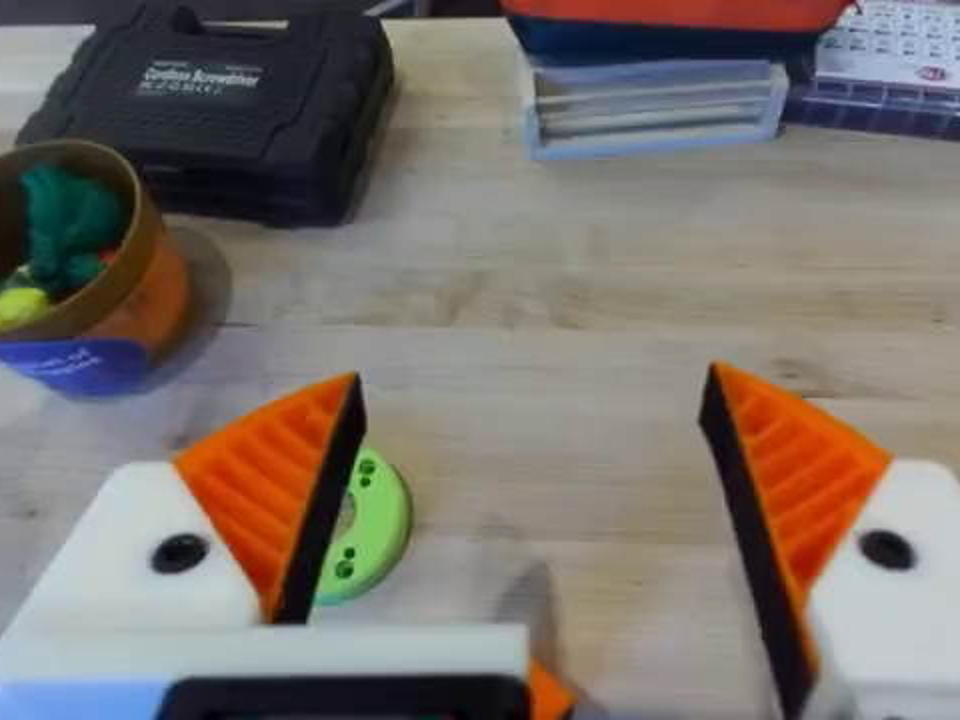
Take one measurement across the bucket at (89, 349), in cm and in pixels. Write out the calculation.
Real size ≈ 13.9 cm
Edge pixels: (6, 363), (109, 149)
Size in the image = √((109 − 6)² + (363 − 149)²) = 237 px
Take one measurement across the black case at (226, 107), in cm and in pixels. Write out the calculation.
Real size ≈ 23.0 cm
Edge pixels: (55, 83), (375, 128)
Size in the image = √((375 − 55)² + (128 − 83)²) = 323 px
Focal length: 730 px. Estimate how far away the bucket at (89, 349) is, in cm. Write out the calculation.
Depth = focal length × real size ÷ size in the image = 730 × 13.9 ÷ 237 = 42.8 cm
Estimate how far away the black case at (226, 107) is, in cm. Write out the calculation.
Depth = focal length × real size ÷ size in the image = 730 × 23.0 ÷ 323 = 52.0 cm
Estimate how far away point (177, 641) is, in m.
0.100
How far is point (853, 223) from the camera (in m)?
0.501
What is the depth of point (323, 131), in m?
0.493
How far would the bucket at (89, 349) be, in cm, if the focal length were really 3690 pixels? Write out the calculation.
Depth = focal length × real size ÷ size in the image = 3690 × 13.9 ÷ 237 = 216.4 cm
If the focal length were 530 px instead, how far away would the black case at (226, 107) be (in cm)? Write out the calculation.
Depth = focal length × real size ÷ size in the image = 530 × 23.0 ÷ 323 = 37.7 cm
